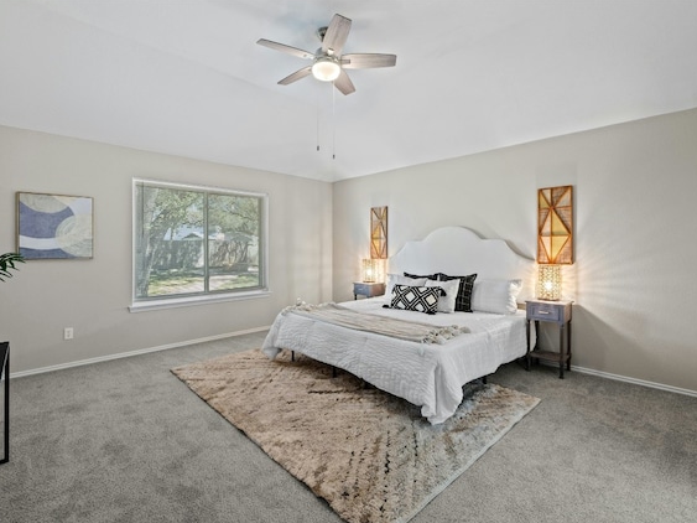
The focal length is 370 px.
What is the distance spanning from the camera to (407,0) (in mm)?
2570

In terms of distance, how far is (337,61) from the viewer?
269cm

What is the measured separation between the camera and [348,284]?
6.22 m

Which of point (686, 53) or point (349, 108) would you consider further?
point (349, 108)

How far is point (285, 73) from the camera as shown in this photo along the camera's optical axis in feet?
11.8

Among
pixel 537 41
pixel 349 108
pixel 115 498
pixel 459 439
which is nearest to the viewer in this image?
pixel 115 498

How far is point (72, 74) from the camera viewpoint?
3276 millimetres

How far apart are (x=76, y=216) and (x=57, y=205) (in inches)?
7.3

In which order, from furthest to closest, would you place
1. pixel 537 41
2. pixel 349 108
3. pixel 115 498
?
pixel 349 108, pixel 537 41, pixel 115 498

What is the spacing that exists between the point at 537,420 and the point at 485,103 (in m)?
2.96

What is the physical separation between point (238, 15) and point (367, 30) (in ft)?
3.16

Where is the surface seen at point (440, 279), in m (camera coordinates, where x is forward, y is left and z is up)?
(4.49, -1.10, -0.22)

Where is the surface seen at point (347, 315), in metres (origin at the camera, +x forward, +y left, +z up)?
(3.75, 0.01, -0.54)

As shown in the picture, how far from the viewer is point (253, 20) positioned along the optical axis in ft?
9.14

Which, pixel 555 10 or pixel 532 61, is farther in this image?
pixel 532 61

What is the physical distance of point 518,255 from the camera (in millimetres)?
4221

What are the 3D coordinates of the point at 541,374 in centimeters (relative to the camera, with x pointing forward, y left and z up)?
(374, -193, -113)

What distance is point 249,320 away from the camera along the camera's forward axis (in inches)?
214

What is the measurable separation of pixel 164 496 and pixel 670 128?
468 centimetres

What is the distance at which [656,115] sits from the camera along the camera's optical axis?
11.0ft

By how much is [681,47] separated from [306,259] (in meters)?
4.86

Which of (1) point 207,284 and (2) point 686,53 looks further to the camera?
(1) point 207,284

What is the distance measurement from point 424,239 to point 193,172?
318 cm
